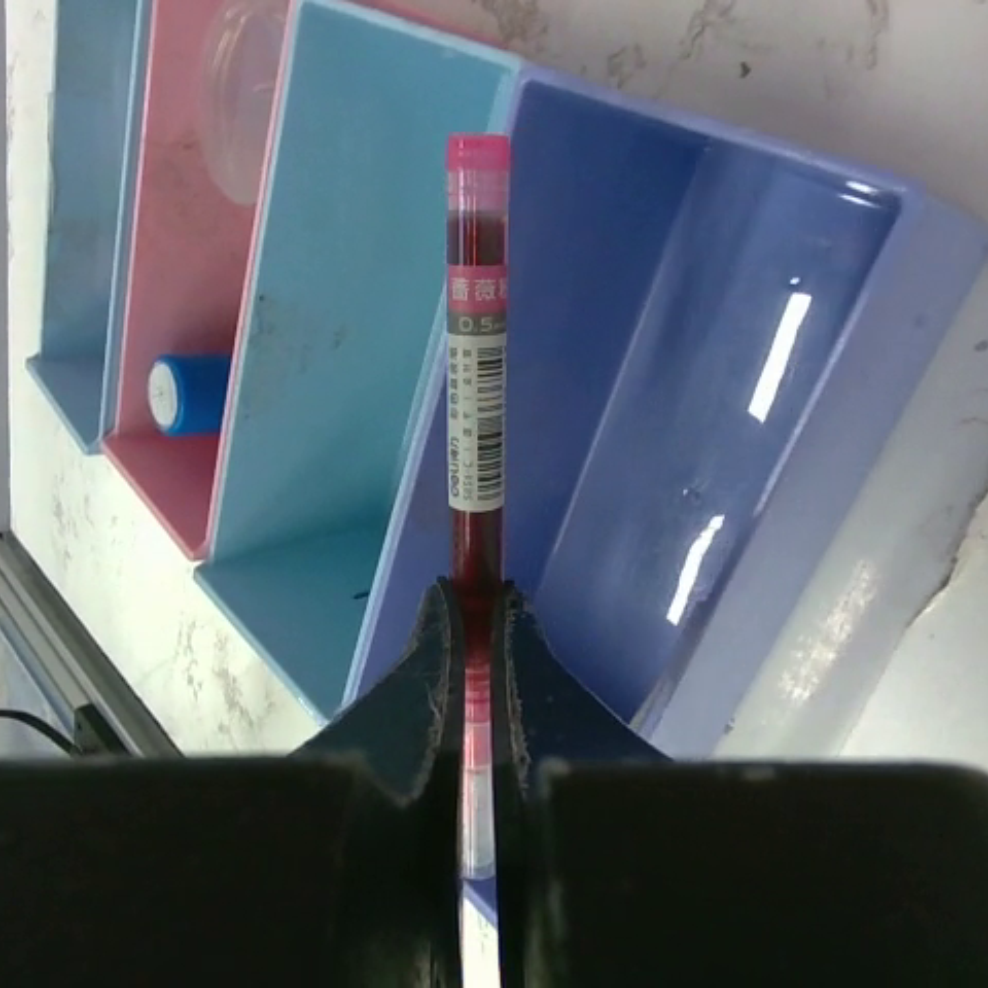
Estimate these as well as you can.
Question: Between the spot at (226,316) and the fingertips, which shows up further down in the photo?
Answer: The fingertips are further down in the photo.

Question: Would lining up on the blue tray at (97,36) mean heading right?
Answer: no

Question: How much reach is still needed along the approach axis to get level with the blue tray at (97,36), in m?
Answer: Ignoring sideways offset, the blue tray at (97,36) is ahead of the fingertips along the gripper's axis by 0.228 m.

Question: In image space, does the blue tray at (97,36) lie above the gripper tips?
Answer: Yes.

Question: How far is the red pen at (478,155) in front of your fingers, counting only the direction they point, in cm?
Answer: The red pen at (478,155) lies ahead of the gripper tips, along the gripper axis, by 3.3 cm.

